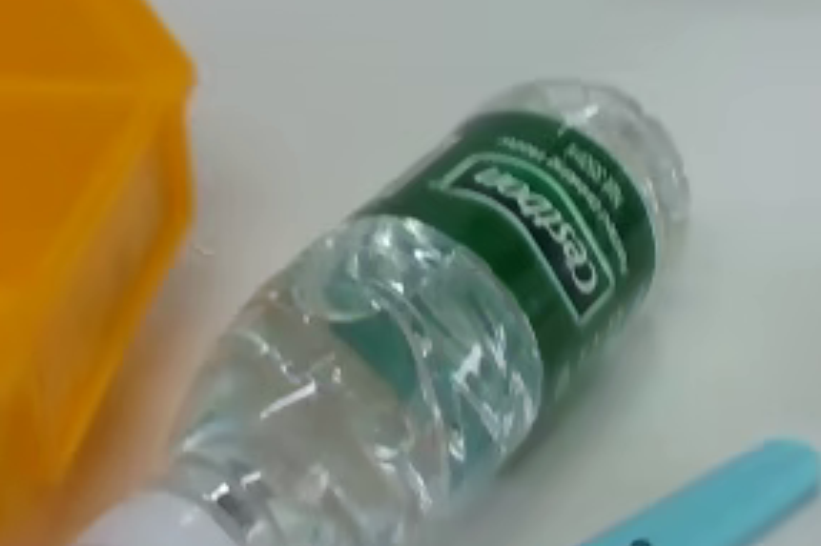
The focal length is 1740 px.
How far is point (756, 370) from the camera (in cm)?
40.3
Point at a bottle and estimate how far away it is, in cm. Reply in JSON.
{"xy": [376, 381], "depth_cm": 33.1}
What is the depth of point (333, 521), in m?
0.324
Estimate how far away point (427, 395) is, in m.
0.337
